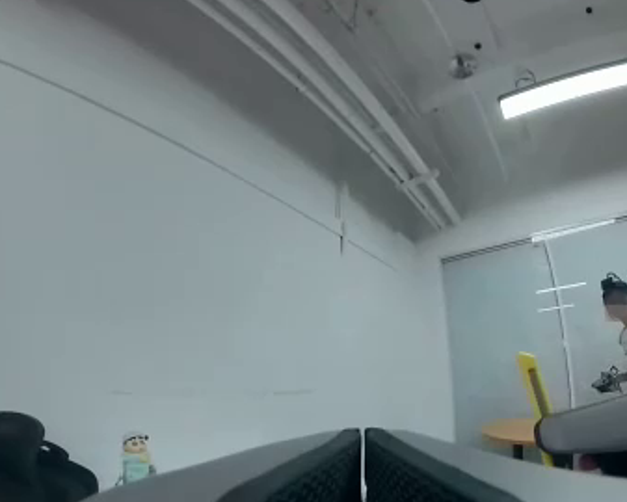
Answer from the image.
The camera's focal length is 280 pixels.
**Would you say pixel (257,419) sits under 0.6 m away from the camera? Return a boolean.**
False

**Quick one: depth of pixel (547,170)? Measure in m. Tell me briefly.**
About 2.22 m.

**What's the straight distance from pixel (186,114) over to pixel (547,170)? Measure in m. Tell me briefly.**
About 3.06 m, straight-line.

